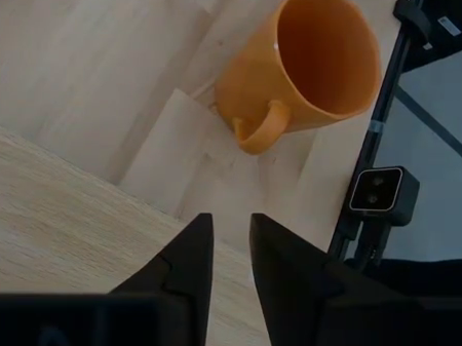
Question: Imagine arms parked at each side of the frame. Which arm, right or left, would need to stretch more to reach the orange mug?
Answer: Left.

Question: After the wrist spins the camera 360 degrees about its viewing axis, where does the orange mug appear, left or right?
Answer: Right.

